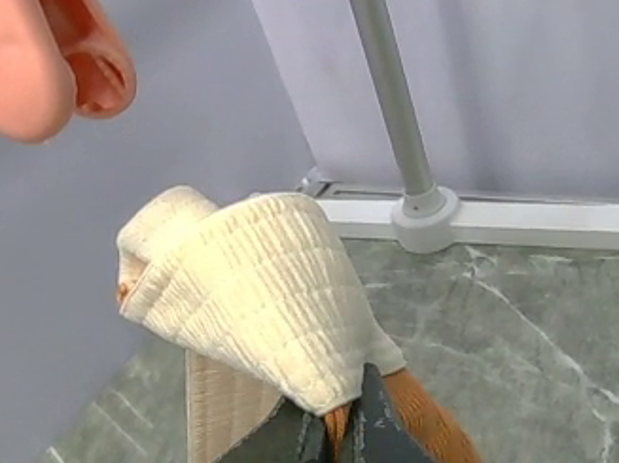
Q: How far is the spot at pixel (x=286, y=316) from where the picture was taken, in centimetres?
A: Approximately 11.8 centimetres.
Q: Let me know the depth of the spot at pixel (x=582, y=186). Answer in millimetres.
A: Approximately 637 millimetres.
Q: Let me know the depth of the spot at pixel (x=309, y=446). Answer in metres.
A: Approximately 0.097 metres.
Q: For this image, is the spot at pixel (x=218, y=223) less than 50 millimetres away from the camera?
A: No.
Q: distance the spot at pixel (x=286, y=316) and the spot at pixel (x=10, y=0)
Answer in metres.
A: Approximately 0.060 metres.
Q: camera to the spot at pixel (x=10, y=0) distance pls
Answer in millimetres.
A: Approximately 111 millimetres.
